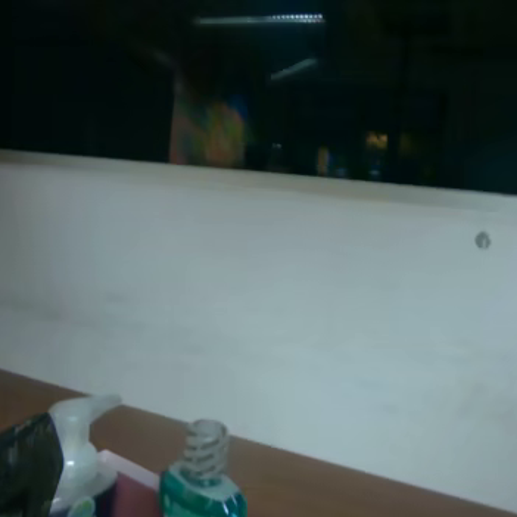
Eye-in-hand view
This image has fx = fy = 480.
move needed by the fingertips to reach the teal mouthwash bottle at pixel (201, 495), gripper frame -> Left by 6.7 cm, then down by 22.8 cm, then forward by 17.4 cm
